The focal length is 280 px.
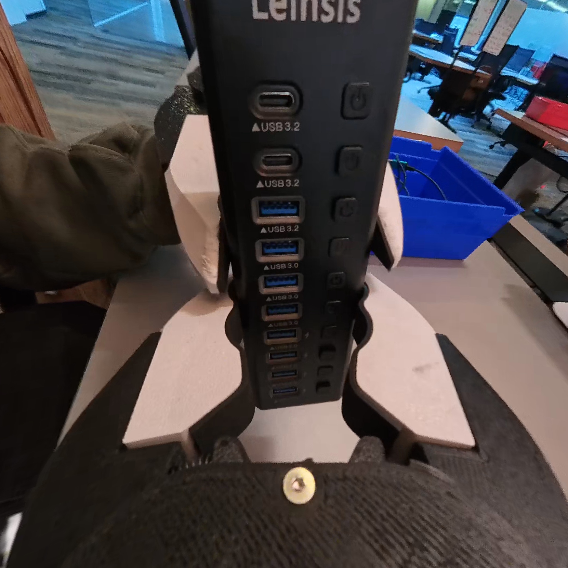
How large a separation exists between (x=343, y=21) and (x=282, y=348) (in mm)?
102

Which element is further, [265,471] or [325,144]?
[325,144]

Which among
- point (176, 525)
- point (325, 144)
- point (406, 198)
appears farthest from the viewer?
point (406, 198)

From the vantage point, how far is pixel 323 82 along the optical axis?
6.7 cm

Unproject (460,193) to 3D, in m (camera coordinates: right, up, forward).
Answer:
(0.305, 0.153, 0.456)

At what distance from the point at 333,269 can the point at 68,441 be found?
8.5 cm

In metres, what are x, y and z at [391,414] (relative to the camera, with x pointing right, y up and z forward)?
(0.026, -0.032, 0.064)

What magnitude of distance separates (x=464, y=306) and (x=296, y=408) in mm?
278

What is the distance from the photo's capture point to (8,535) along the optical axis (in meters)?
0.183

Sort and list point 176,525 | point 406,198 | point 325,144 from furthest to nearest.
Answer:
1. point 406,198
2. point 325,144
3. point 176,525

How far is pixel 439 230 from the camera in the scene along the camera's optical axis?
372mm

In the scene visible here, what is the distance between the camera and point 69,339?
0.279 meters

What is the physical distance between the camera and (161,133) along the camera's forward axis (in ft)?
0.416

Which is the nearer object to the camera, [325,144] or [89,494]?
[89,494]

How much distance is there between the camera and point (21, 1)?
342.9 cm

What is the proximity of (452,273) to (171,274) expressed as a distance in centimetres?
39.7

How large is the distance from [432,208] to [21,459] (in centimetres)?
45.8

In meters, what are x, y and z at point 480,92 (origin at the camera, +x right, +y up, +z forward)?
(2.130, 2.041, 2.894)

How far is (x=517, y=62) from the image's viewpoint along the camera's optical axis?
15.160ft

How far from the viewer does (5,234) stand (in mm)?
249

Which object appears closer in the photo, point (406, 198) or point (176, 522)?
point (176, 522)

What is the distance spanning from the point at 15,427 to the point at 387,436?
28.8cm

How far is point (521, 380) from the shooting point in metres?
0.291
